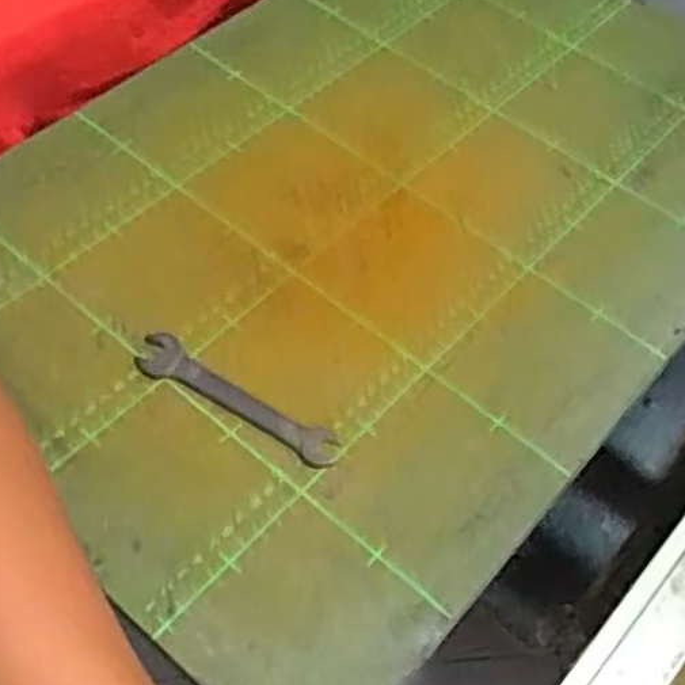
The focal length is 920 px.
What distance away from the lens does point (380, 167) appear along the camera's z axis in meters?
0.603

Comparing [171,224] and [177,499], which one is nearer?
[177,499]

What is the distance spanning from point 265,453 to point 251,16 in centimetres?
36.6

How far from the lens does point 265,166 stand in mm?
600

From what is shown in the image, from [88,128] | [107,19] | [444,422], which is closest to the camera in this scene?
[444,422]

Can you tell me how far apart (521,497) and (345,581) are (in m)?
0.101

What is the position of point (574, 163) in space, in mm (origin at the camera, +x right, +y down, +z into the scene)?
(155, -120, 611)

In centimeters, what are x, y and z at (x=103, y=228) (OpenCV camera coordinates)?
(-14.4, -6.9, 56.4)

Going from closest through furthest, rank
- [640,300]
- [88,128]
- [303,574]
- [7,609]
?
[7,609]
[303,574]
[640,300]
[88,128]

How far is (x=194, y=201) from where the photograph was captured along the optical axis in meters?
0.579

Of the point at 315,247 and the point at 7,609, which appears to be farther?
the point at 315,247

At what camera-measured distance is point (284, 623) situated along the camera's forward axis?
43.3 cm

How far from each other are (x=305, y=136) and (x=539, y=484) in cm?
28.5

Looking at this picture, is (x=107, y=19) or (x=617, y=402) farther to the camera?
(x=107, y=19)

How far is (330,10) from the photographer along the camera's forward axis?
0.688 m

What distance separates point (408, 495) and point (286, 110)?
0.294 meters

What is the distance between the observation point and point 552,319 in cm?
53.7

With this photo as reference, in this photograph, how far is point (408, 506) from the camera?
1.531 ft

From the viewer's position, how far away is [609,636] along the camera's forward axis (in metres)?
0.397

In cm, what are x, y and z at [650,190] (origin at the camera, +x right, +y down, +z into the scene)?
(20.4, -10.0, 60.1)

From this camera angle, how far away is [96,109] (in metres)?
0.624

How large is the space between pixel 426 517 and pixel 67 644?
0.197m

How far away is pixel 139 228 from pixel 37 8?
23.1 centimetres
